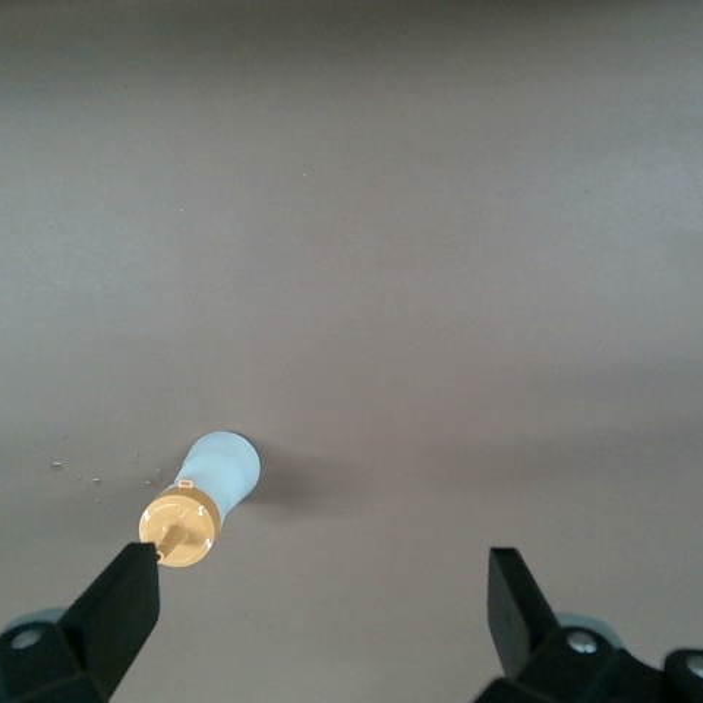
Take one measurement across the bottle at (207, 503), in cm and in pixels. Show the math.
True span: about 4.5 cm
Endpoints: (176, 481), (225, 517)
Apparent span = sqrt((225 - 176)^2 + (517 - 481)^2) = 61 px
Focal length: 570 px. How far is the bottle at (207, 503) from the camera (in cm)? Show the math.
Distance = focal length * true span / apparent span = 570 * 4.5 / 61 = 42.0 cm
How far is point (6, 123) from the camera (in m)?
0.512
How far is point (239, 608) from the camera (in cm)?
56.7
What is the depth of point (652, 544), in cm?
56.7
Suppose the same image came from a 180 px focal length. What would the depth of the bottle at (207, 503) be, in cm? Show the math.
Distance = focal length * true span / apparent span = 180 * 4.5 / 61 = 13.3 cm
